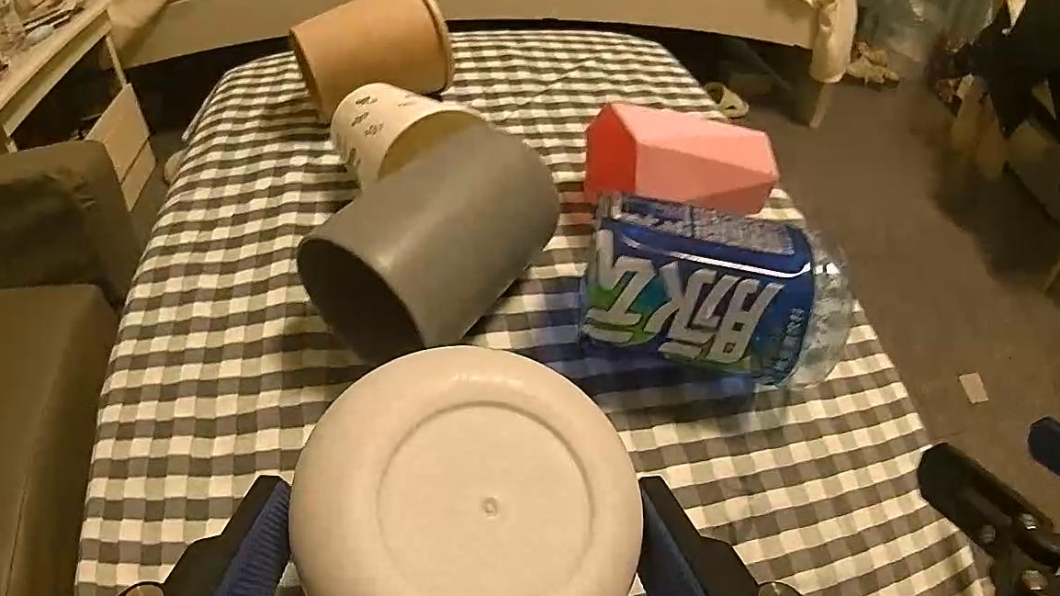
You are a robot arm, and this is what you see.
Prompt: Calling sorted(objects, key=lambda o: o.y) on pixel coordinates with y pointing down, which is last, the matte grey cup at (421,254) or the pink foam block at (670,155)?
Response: The matte grey cup

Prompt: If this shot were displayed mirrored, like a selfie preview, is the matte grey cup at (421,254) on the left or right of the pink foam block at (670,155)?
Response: Right

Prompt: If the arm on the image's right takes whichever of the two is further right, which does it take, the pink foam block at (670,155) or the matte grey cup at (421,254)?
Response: The pink foam block

